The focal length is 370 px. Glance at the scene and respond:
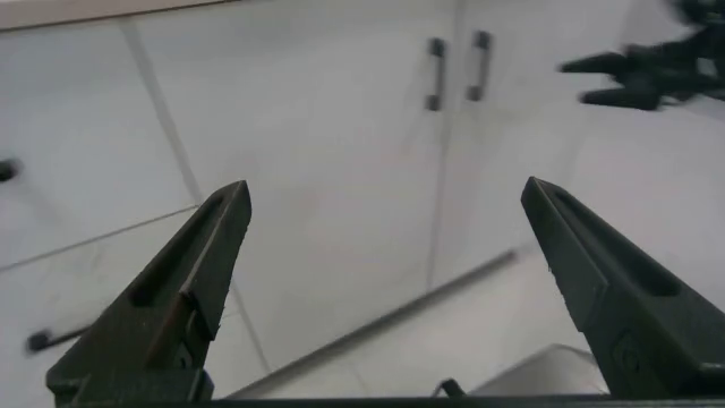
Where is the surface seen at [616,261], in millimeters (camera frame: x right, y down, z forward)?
(64, 13, 90)

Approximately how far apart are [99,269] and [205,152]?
19.9cm

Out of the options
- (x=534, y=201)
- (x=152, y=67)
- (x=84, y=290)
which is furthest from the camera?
(x=84, y=290)

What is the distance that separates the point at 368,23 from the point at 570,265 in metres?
0.40

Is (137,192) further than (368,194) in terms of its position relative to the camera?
No

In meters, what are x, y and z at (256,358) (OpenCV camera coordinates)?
(-0.195, 0.287, 0.711)

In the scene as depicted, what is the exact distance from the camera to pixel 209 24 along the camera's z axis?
0.35 metres

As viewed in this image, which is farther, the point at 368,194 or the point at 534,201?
the point at 368,194

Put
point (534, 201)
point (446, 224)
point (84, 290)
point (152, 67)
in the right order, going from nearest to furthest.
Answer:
1. point (534, 201)
2. point (152, 67)
3. point (84, 290)
4. point (446, 224)

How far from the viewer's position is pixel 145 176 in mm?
411

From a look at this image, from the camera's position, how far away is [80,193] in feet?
1.28

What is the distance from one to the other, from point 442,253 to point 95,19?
690 millimetres

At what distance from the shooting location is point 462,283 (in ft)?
3.32

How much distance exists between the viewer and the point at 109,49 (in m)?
0.33

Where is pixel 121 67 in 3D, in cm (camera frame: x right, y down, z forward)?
(-21.8, -13.1, 34.1)

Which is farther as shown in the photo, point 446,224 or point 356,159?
point 446,224

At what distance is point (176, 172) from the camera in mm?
424

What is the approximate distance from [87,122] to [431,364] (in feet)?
2.58

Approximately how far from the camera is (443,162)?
0.63 m

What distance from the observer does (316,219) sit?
570 mm

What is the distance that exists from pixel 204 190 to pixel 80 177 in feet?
0.40

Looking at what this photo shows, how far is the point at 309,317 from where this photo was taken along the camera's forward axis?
2.342 ft

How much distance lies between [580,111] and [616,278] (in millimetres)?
827
